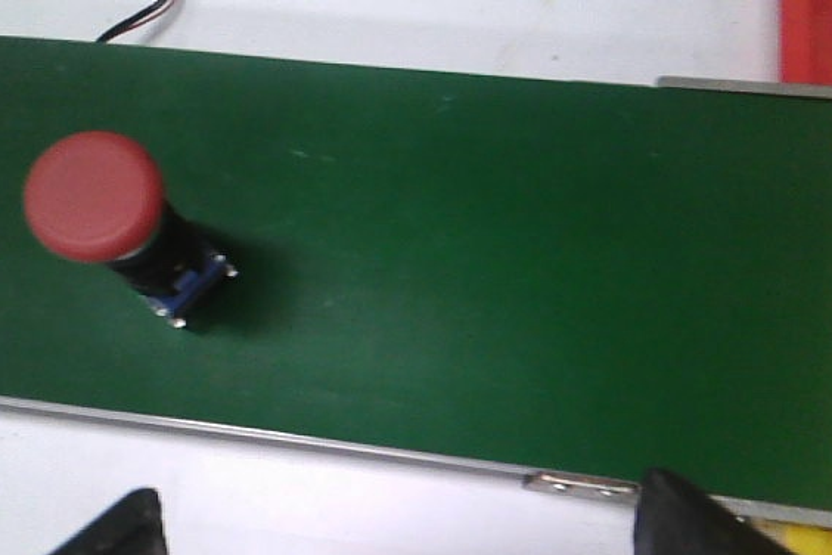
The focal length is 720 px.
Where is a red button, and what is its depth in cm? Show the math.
Position in the image: (95, 192)
Opposite edges: (24, 197), (164, 197)
Apparent size = 164 - 24 = 140 px
Actual size ≈ 3.7 cm
Depth = focal length · actual size / apparent size = 720 · 3.7 / 140 = 19.0 cm
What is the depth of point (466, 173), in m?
0.273
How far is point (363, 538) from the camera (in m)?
0.311
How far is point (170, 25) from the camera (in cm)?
38.0
